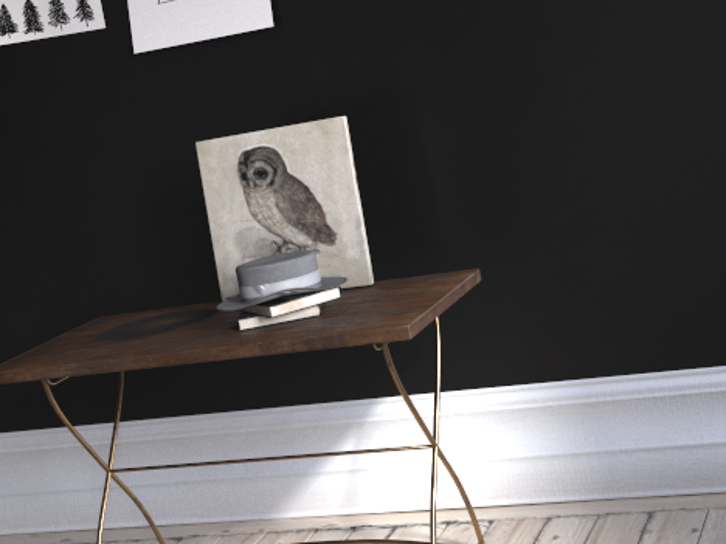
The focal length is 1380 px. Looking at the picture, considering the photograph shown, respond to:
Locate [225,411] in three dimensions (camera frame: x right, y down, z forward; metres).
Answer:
(-0.41, 0.42, 4.17)

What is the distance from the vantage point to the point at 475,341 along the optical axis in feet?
12.5

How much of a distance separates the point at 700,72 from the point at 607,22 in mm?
268

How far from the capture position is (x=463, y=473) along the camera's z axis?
3.89 m

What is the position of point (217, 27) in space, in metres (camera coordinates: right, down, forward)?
(-0.41, -0.69, 3.86)

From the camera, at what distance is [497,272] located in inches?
148

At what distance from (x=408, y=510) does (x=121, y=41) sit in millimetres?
1594

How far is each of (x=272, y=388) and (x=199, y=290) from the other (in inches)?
14.2

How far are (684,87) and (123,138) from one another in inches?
65.1

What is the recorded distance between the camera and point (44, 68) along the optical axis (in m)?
4.12

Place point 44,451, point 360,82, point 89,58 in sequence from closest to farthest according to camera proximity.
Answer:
point 360,82 → point 89,58 → point 44,451

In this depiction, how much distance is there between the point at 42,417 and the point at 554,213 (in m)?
1.81

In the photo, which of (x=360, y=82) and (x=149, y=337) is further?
(x=360, y=82)

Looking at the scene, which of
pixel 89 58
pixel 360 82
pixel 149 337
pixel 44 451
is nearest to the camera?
pixel 149 337

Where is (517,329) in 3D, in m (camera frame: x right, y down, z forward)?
(0.42, 0.15, 3.77)

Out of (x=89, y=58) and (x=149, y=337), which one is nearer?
(x=149, y=337)

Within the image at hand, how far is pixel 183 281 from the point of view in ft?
13.5

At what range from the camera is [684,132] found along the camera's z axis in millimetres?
3483

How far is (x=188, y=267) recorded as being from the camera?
13.5 ft

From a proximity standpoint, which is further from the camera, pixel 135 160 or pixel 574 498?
pixel 135 160

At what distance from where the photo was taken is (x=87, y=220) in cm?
419

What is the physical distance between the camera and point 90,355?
133 inches

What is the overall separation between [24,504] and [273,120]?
5.08ft
